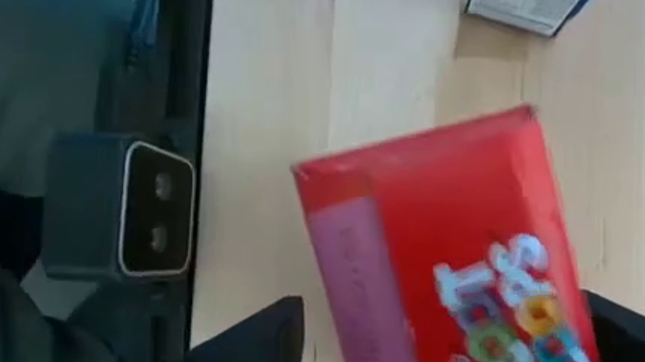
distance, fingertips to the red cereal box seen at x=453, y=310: 3 centimetres
